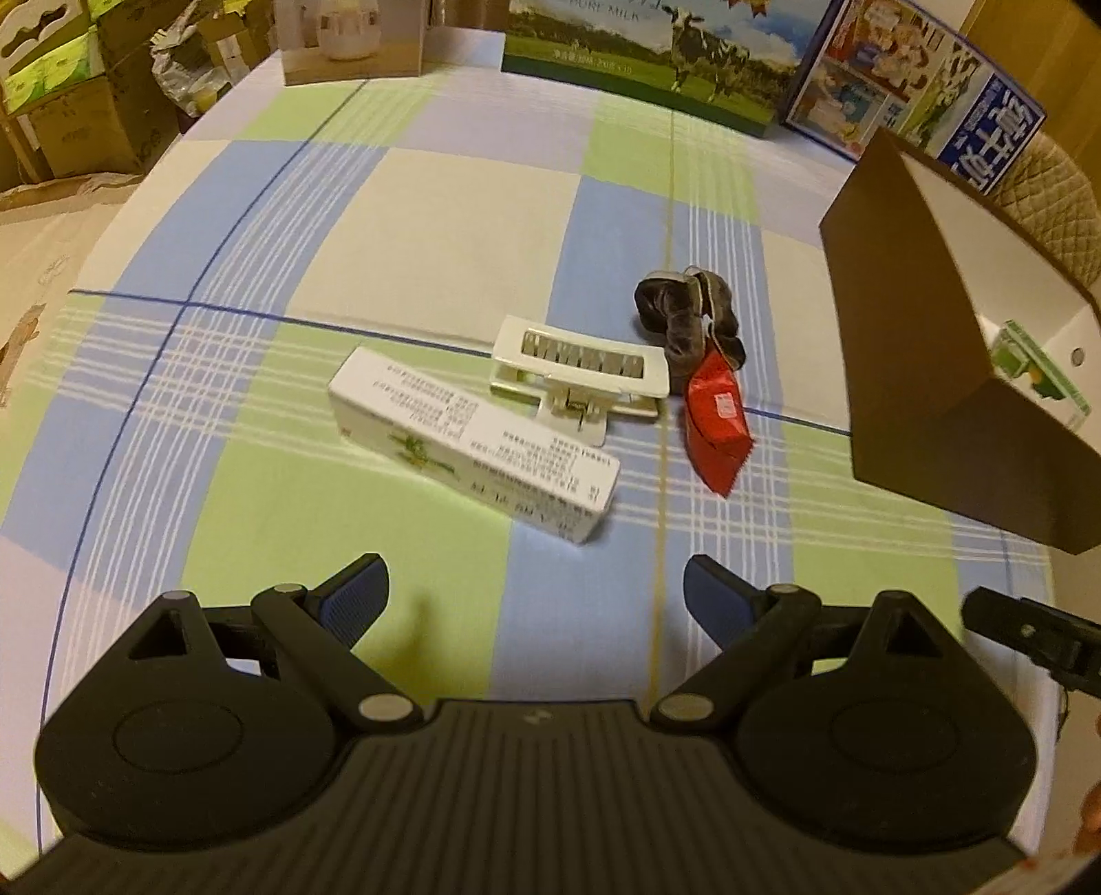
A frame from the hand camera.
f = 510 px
How far from the camera would you say the box at (499,458) is? That's 20.0 centimetres.
Need to know how long the box at (499,458) is before moving on. 12.6 centimetres.
